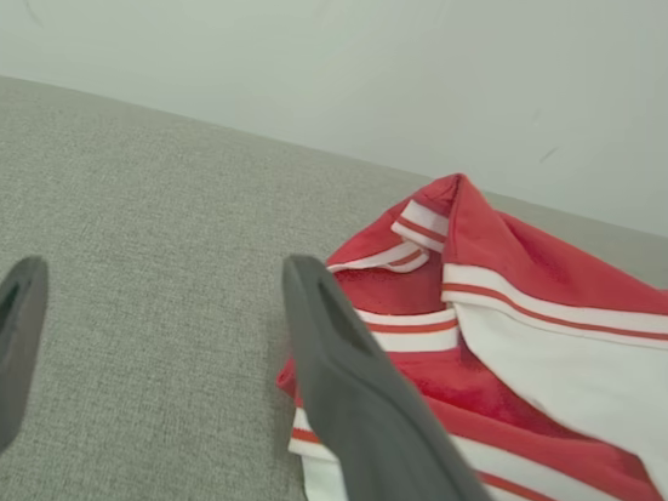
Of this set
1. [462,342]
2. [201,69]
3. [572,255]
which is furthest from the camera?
[201,69]

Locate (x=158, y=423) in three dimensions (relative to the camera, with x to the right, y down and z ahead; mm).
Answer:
(-59, 61, 200)

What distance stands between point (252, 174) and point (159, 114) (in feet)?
0.38

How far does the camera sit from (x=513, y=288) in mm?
286

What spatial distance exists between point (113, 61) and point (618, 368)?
500mm

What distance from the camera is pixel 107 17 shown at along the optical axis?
1.785 feet

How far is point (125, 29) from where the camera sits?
21.77 inches

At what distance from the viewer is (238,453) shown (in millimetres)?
204

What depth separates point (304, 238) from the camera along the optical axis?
0.32 meters

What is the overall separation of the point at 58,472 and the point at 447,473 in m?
0.15

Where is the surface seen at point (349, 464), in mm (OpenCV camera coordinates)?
(2, 27, 81)

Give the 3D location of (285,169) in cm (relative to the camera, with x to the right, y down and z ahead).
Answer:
(-3.2, -5.3, 39.6)

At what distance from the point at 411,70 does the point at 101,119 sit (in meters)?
0.34

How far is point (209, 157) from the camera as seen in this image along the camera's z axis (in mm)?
377

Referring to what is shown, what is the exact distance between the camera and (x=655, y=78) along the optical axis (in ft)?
2.13

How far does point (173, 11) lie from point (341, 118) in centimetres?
20.1

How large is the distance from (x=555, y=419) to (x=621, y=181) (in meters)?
0.52

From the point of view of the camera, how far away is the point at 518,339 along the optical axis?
0.888 feet

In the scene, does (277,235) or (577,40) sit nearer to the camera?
(277,235)

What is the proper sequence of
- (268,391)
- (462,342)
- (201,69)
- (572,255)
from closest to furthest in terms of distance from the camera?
(268,391) → (462,342) → (572,255) → (201,69)

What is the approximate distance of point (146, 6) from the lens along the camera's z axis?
54.6 cm

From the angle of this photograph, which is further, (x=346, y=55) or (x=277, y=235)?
(x=346, y=55)

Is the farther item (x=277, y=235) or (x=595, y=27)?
(x=595, y=27)
